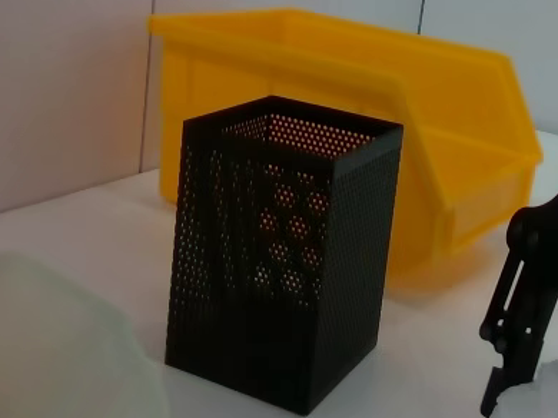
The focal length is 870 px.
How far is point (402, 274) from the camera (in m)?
0.470
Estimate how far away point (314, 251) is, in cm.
34.0
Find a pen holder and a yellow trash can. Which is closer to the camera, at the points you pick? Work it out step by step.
Pen holder: at (278, 246), depth ≈ 34.6 cm
Yellow trash can: at (364, 83), depth ≈ 45.7 cm
Comparison: 34.6 < 45.7
Closer to the camera: pen holder
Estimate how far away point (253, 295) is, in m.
0.354
